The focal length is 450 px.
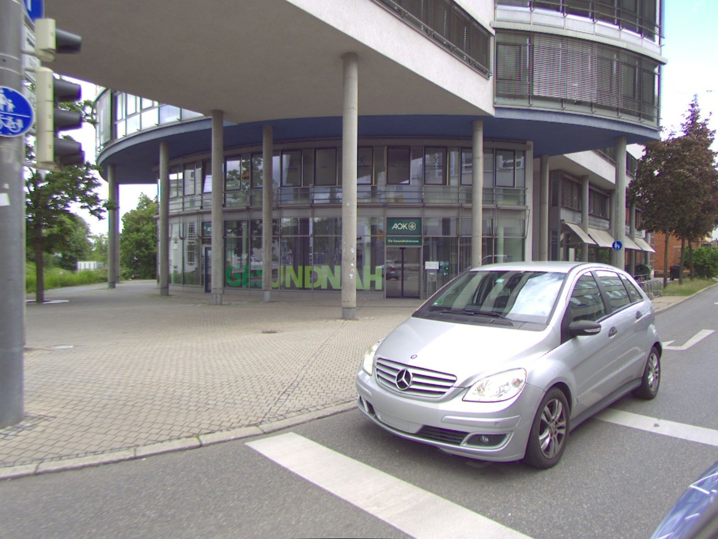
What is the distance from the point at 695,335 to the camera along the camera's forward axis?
9.84 m

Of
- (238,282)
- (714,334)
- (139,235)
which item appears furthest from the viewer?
(139,235)

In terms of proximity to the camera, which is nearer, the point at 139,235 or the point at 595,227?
the point at 595,227

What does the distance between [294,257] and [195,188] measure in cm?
647

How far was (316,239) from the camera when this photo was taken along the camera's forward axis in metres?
20.6

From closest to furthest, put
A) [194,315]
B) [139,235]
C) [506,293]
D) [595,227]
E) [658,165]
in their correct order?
[506,293] < [194,315] < [658,165] < [595,227] < [139,235]

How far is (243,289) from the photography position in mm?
21290

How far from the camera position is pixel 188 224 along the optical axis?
78.2 ft

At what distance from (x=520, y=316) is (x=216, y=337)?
19.7 feet

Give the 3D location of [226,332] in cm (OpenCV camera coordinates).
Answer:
(-268, 123, 895)

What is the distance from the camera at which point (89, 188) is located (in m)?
18.7

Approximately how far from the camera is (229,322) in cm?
1084

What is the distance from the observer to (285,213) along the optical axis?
2031 cm

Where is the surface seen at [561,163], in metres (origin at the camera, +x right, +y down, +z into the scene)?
(11.70, -5.94, 26.15)

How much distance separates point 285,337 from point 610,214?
34076 mm

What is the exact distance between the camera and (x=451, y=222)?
2034 centimetres

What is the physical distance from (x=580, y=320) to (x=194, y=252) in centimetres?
2237

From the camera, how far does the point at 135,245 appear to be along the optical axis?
38315mm

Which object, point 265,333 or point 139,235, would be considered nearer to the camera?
point 265,333

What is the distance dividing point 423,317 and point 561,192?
2554cm

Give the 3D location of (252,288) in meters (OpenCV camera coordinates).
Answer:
(-5.08, 0.86, 21.04)

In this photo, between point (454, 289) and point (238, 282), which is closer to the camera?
point (454, 289)

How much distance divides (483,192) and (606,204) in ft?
65.4
